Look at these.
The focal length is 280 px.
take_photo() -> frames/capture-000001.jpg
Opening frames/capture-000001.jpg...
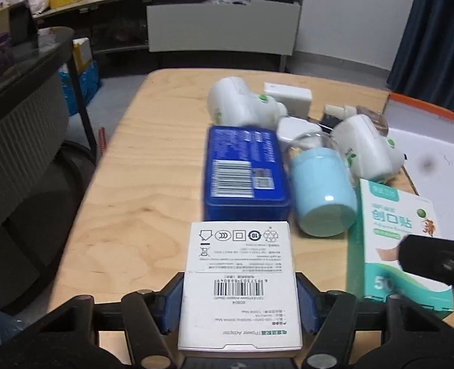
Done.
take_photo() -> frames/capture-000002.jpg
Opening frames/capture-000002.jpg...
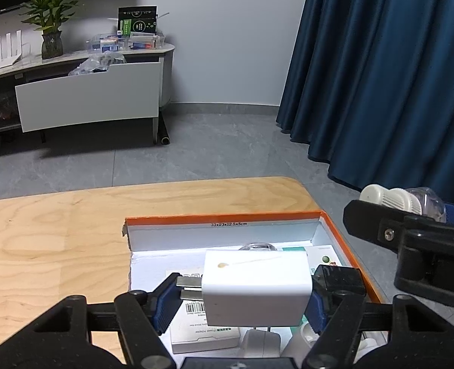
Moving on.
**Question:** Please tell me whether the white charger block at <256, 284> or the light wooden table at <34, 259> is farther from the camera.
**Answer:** The light wooden table

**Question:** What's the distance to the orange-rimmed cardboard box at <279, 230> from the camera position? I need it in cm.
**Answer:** Roughly 28.3 centimeters

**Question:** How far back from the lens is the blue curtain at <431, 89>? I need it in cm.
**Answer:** Roughly 63.0 centimeters

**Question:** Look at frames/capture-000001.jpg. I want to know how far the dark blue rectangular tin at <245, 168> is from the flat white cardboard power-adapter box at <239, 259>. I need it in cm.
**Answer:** Roughly 6.2 centimeters

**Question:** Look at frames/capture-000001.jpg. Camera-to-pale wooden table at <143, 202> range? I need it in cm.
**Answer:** Roughly 18.2 centimeters

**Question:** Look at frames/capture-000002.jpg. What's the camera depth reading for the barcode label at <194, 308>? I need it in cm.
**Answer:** Roughly 19.3 centimeters

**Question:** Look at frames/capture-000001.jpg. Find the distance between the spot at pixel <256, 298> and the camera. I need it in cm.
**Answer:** Roughly 11.6 centimeters

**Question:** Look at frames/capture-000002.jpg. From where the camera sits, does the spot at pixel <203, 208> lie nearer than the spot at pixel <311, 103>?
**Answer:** Yes

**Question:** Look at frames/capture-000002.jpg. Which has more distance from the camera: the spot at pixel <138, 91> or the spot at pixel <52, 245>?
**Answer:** The spot at pixel <138, 91>

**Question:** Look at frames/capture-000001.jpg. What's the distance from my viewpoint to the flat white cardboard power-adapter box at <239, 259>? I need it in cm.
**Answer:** Roughly 13.0 centimeters

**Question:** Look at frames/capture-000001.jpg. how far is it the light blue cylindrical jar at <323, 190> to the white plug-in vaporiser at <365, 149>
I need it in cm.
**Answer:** Roughly 6.1 centimeters

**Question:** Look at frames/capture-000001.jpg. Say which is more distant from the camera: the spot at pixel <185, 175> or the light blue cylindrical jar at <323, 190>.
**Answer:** The spot at pixel <185, 175>

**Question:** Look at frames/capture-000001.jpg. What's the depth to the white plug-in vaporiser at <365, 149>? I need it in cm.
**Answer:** Roughly 18.6 centimeters

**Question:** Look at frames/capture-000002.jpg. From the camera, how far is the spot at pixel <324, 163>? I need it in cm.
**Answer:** Roughly 119.4 centimeters

